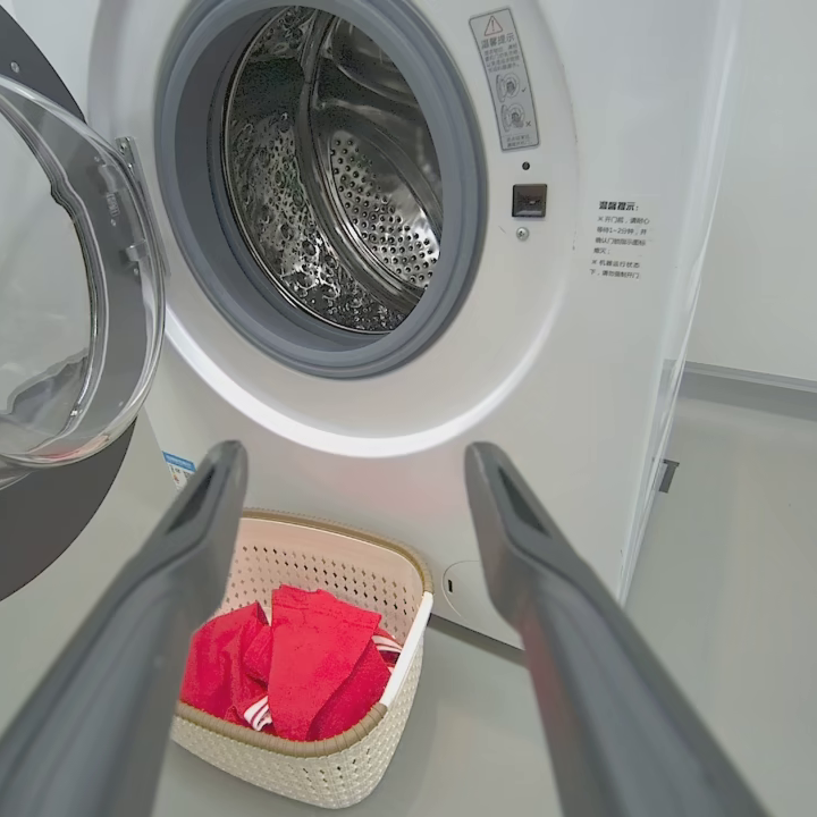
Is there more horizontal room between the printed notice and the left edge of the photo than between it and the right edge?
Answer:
yes
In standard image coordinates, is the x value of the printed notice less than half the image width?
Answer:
no
